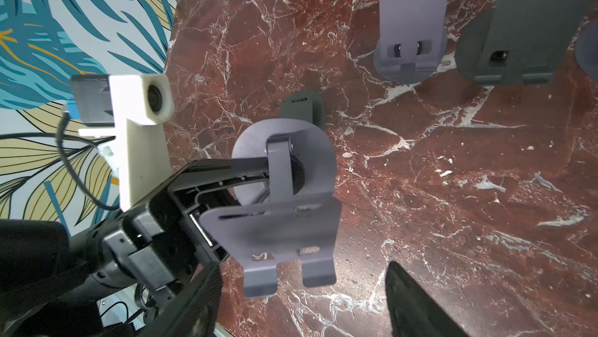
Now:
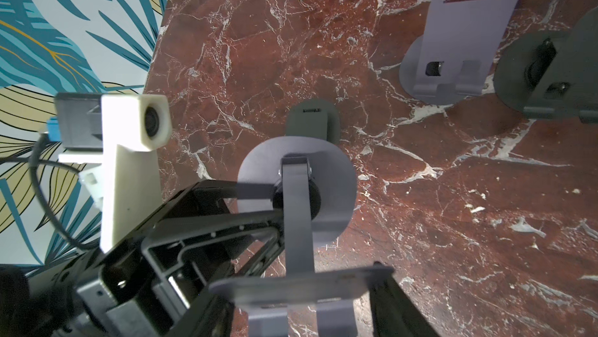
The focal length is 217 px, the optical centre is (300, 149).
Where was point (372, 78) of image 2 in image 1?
[351, 67]
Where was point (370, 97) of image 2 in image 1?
[350, 83]
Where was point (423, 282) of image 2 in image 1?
[402, 242]
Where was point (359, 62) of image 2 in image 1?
[339, 53]
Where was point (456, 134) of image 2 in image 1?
[425, 108]
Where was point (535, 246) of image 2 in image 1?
[497, 200]
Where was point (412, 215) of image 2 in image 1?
[390, 184]
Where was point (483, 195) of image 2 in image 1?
[450, 160]
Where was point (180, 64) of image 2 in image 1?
[187, 72]
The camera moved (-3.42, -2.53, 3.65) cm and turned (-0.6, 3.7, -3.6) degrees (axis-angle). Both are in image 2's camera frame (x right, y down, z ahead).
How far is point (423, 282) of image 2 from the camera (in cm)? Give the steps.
In image 1: (402, 242)
Lens distortion: small, but non-square pixels can throw off triangulation
Depth by eye ≈ 23.7 cm
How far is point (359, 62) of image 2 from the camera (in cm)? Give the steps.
In image 1: (339, 53)
Lens distortion: small, but non-square pixels can throw off triangulation
Depth by eye ≈ 29.5 cm
